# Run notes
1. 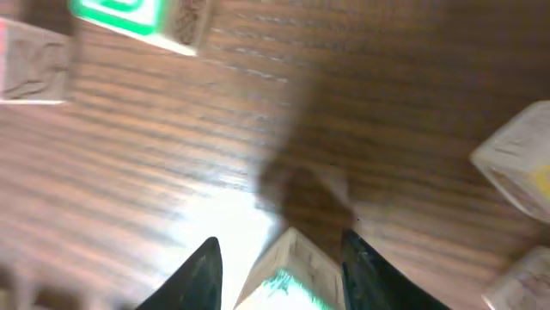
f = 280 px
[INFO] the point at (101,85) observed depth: 12.3 cm
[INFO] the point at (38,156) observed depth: 13.5 cm
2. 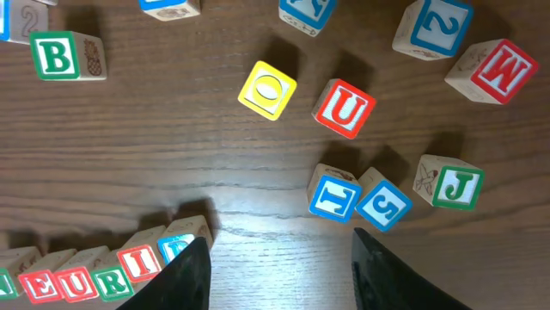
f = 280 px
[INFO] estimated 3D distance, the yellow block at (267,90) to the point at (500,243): 23.2 cm
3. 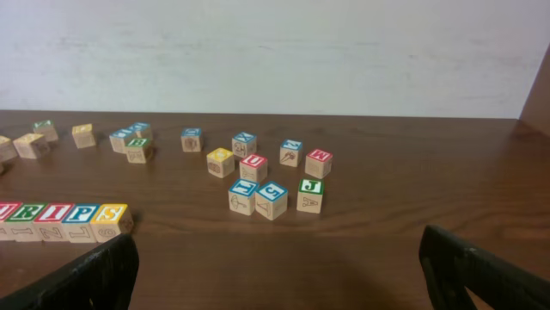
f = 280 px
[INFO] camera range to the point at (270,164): 45.2 cm
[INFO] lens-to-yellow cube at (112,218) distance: 29.8 cm
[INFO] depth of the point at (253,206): 34.9 cm
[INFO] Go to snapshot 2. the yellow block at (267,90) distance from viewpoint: 18.1 cm
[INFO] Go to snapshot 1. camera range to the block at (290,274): 8.9 cm
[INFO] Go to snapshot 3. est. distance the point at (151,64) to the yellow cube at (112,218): 38.2 cm
